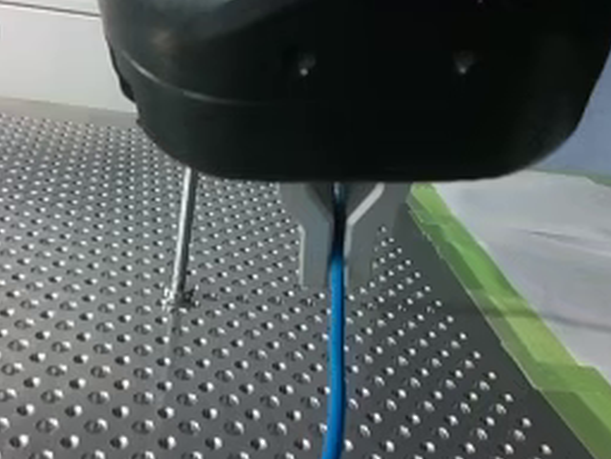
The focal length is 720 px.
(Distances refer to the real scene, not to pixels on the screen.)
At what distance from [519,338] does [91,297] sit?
25.9 centimetres

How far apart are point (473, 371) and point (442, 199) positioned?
300 mm

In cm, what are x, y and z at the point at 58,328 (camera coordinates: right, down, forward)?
(-12.9, 5.2, 37.3)

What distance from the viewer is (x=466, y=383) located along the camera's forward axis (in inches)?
15.44

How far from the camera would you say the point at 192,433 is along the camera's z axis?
315mm

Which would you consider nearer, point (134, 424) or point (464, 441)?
point (134, 424)

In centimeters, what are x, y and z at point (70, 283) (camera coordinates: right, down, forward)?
(-13.6, 3.1, 41.5)

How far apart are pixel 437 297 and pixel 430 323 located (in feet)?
0.136

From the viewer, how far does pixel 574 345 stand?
0.463 m

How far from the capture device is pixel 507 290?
0.518 m

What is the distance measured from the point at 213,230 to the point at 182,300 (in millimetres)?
109

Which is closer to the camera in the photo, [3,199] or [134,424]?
[134,424]

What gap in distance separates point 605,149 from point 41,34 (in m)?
0.857

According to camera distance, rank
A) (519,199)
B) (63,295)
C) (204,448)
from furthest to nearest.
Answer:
1. (519,199)
2. (63,295)
3. (204,448)

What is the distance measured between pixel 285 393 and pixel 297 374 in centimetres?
1.4

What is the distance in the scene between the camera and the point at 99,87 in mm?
1201

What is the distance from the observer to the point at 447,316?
46.1 centimetres

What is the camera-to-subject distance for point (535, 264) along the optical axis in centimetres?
58.6

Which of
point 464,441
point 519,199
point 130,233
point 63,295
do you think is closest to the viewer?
point 464,441

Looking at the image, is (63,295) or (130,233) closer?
(63,295)

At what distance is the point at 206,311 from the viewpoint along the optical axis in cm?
41.2

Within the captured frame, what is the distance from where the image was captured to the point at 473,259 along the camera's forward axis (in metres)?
0.560

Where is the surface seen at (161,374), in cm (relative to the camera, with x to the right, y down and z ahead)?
(-7.0, 7.0, 34.9)
